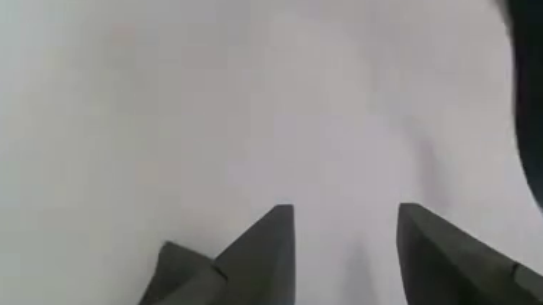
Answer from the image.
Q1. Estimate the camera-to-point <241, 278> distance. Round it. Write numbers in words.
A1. Seven centimetres.

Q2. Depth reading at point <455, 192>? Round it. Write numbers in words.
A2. Fourteen centimetres.

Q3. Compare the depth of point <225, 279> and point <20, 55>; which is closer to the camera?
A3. Point <225, 279>.

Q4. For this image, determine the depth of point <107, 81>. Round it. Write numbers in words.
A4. Sixteen centimetres.

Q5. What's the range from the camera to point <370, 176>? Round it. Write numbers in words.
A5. Fourteen centimetres.

